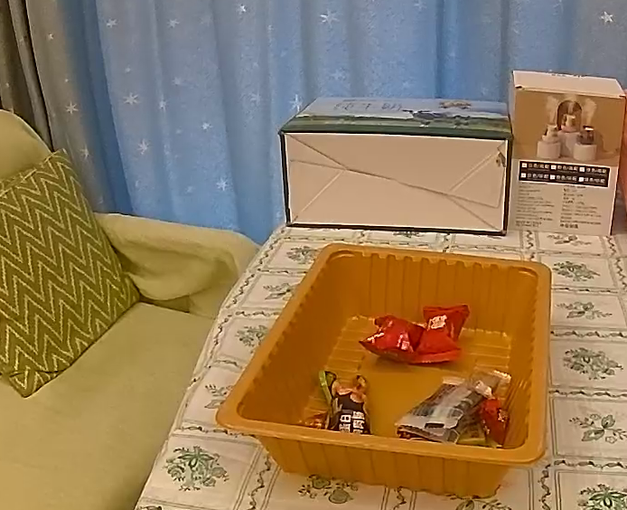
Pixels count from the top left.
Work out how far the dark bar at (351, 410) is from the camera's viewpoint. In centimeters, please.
49.0 cm
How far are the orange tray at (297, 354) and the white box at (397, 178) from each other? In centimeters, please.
33.4 cm
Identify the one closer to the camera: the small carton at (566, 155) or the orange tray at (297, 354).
the orange tray
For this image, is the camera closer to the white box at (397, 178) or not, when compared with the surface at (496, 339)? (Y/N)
N
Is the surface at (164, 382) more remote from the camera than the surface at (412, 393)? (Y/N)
Y
